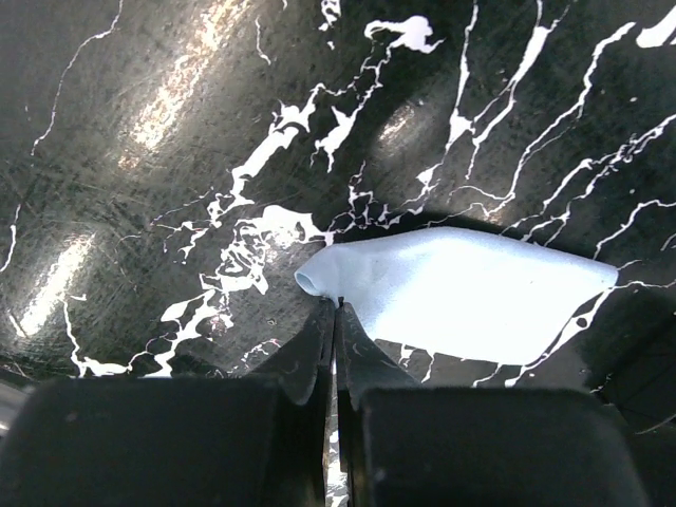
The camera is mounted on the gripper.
**Question:** What's the range from the camera to pixel (22, 123)?
A. 23 cm
B. 5 cm
C. 14 cm
D. 8 cm
**Answer:** C. 14 cm

**Question:** Say the depth of pixel (97, 210).
A. 8 cm
B. 16 cm
**Answer:** B. 16 cm

**Question:** What's the additional depth of pixel (524, 218) compared with pixel (196, 16)?
A. 4 cm
B. 2 cm
**Answer:** A. 4 cm

